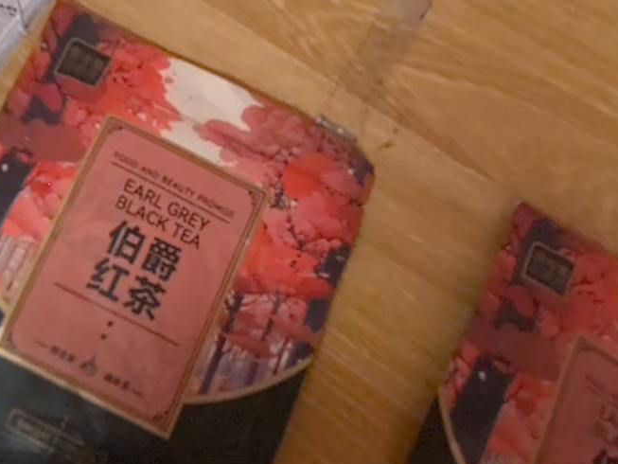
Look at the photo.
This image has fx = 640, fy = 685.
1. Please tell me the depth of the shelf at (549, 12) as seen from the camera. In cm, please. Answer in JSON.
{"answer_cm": 17.2}
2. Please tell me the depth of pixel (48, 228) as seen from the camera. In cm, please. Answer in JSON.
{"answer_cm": 12.3}
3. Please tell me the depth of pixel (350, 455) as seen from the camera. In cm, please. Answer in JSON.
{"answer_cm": 13.4}
